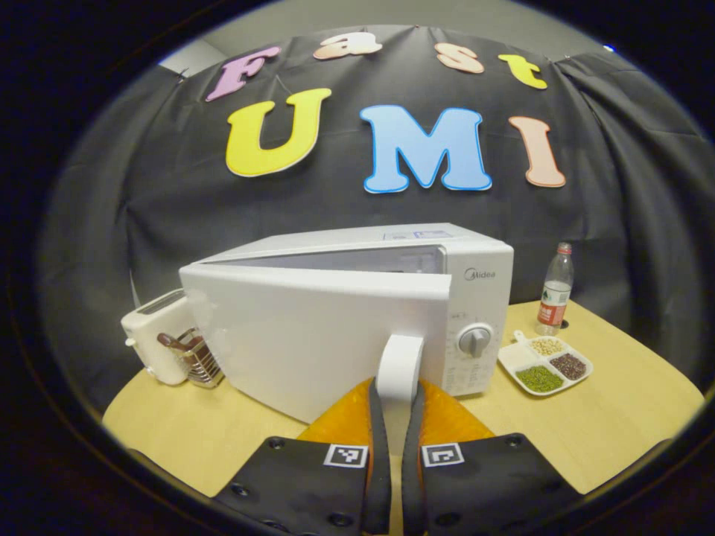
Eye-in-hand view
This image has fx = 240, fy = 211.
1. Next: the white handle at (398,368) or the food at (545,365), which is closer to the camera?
the white handle
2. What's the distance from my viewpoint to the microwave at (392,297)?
about 13.1 cm
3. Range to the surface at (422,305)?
about 12.6 cm
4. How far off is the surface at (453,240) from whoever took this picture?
about 25.1 cm
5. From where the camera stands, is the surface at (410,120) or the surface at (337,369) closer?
the surface at (337,369)
